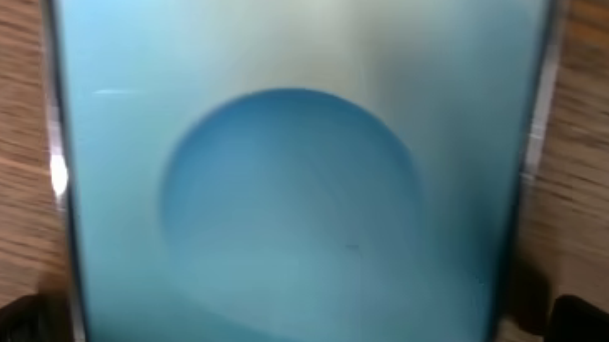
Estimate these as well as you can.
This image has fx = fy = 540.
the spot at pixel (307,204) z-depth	83 mm
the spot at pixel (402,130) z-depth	79 mm
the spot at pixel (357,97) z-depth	77 mm
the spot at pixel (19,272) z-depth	97 mm
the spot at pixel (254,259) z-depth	87 mm
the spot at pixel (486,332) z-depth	95 mm
